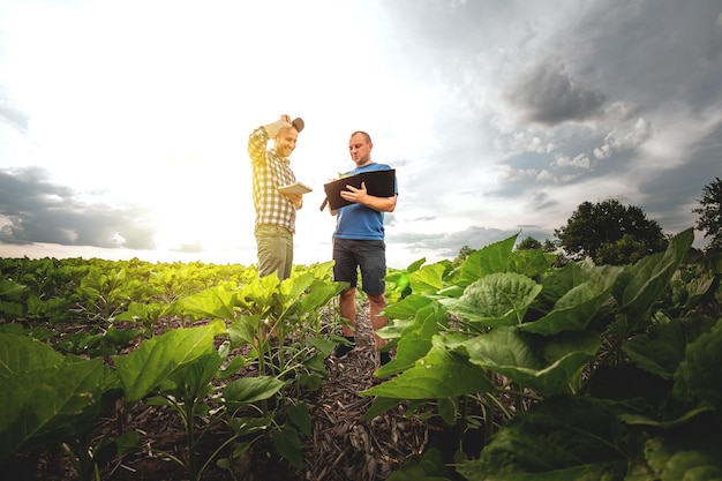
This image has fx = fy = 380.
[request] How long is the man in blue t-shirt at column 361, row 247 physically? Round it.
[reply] 1.6 m or so.
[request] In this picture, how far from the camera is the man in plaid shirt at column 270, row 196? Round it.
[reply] Looks like 2.8 m.
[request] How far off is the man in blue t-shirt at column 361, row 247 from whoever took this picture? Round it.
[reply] 2.7 m from the camera.
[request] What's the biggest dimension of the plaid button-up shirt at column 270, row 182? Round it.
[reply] 0.7 m or so.
